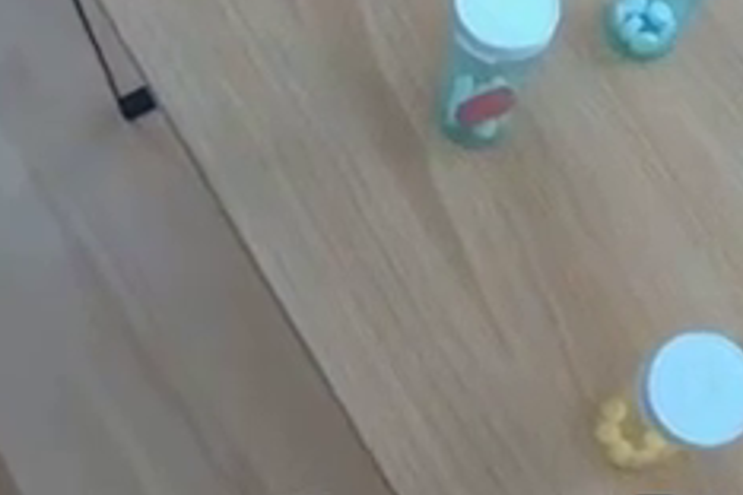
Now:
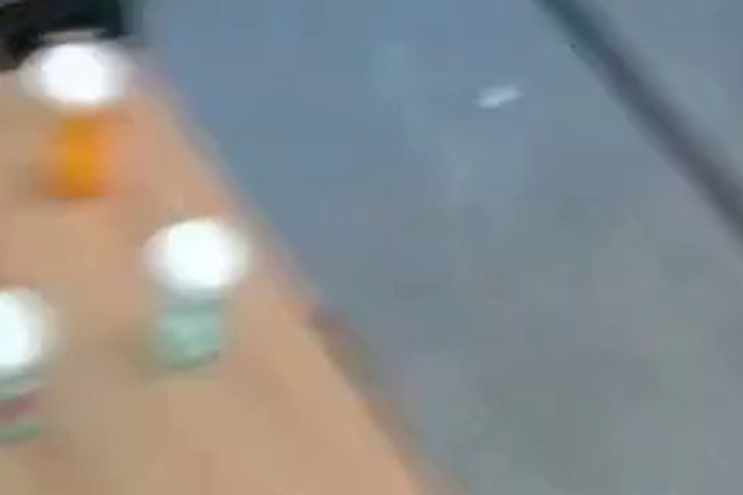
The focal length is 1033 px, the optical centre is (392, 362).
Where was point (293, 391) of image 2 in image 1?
out of view
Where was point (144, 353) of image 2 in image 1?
[620, 42]
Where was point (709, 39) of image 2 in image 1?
out of view
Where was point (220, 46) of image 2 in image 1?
out of view
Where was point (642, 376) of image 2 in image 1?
out of view
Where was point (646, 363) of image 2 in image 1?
out of view
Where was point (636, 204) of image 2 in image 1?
out of view
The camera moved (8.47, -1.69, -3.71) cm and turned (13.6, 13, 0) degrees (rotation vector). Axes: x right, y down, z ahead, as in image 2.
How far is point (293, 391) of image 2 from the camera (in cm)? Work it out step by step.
Same point in image 1: out of view, so can't triangulate
Estimated depth ≈ 38.3 cm
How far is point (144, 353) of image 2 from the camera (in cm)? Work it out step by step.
Same point in image 1: (620, 42)
Lens distortion: small
Without the rotation = (620, 42) rotated by (-13.6, -13, 0) degrees = (377, 302)
Disparity in x = 377 - 144 = 233 px
Pixels from centre = 377 - 392 = -15 px
Depth = (focal length · move right - pixels from centre · move ahead) / disparity = (1033 · 8.47 - (-15) · (-3.71)) / 233 = (8749.51 - 55.65) / 233 = 8693.86 / 233 = 37.3 cm
